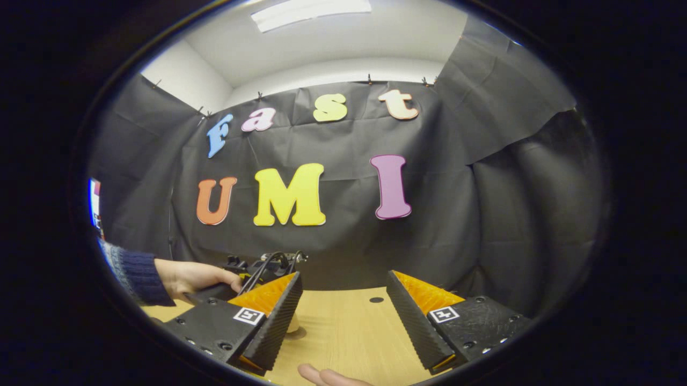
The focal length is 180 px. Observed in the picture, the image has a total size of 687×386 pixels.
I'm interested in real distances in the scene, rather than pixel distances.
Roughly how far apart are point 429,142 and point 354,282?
843 mm

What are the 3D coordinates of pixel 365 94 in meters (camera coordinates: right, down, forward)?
(0.130, -0.755, 0.925)

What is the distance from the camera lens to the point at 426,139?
75.3cm

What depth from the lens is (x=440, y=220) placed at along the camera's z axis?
0.673 meters

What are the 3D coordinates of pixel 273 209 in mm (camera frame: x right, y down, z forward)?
(-348, 68, 781)

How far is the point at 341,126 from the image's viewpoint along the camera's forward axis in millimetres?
871

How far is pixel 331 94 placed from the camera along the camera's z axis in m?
0.949

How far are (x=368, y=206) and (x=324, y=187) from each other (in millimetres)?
222

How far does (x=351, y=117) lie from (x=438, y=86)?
70.9 centimetres

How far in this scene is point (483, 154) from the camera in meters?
0.580

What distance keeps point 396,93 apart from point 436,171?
25.97 inches

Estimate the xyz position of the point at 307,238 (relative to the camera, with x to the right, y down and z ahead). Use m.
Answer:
(-0.167, 0.209, 0.723)

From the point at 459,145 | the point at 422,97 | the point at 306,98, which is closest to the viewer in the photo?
the point at 459,145

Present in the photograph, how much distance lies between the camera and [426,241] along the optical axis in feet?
2.194

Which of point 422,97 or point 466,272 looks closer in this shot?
point 466,272

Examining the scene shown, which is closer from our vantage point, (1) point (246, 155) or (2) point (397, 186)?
(2) point (397, 186)

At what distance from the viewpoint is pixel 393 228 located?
0.691 m

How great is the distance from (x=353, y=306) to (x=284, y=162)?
817 mm

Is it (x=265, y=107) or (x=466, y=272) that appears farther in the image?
(x=265, y=107)

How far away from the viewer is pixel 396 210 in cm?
68.7

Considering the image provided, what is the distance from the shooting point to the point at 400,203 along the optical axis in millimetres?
691

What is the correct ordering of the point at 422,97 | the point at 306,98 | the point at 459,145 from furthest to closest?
the point at 306,98
the point at 422,97
the point at 459,145

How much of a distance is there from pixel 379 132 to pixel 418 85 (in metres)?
0.632
